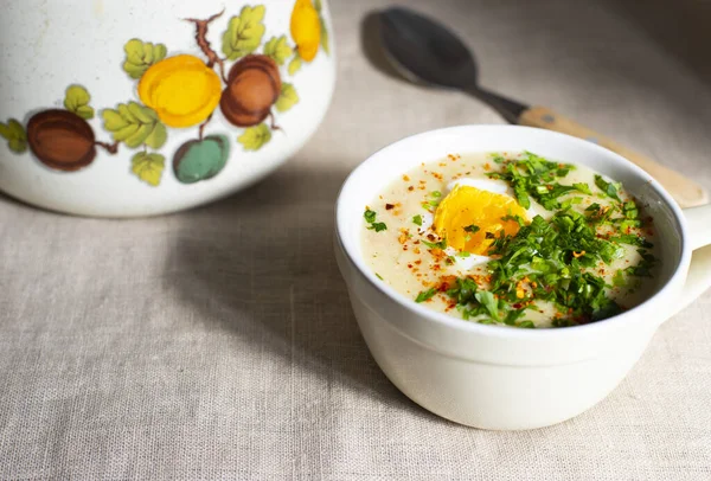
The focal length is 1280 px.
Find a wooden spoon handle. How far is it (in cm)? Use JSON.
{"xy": [653, 168], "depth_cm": 48.5}
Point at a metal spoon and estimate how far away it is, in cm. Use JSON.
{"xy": [461, 74], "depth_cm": 59.7}
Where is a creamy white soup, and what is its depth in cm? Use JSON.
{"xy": [512, 239], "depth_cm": 41.2}
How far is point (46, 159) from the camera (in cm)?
46.4
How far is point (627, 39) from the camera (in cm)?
64.9
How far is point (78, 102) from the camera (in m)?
0.448
